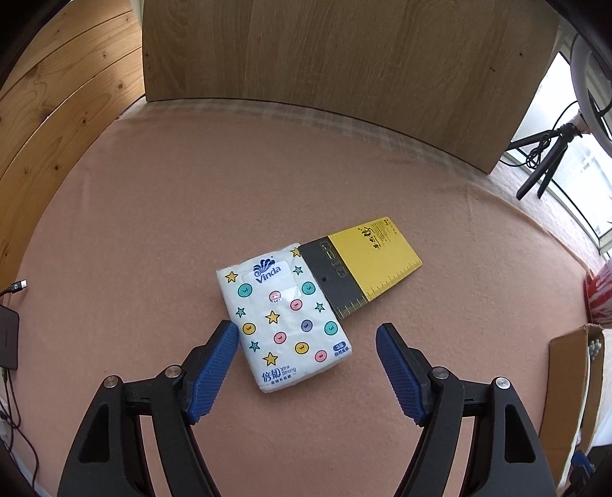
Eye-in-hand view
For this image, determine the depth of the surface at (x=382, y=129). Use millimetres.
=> 258 millimetres
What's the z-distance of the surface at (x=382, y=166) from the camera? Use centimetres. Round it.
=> 22 centimetres
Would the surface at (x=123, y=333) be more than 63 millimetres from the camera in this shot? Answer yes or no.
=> yes
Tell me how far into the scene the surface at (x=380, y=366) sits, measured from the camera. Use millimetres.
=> 141 millimetres
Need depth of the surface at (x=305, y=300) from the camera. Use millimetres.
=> 125 millimetres
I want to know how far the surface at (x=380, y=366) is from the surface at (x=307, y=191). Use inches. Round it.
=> 6 inches
